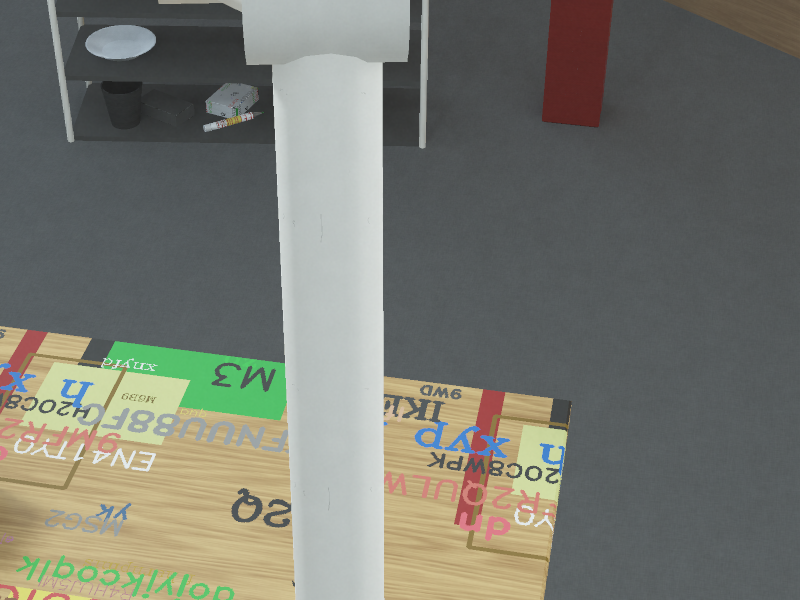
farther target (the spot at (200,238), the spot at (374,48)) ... the spot at (200,238)
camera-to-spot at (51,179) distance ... 3.00 meters
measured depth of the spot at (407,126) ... 3.15 meters
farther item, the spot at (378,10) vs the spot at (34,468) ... the spot at (34,468)
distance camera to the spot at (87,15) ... 2.93 meters
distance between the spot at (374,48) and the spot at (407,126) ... 2.63 meters
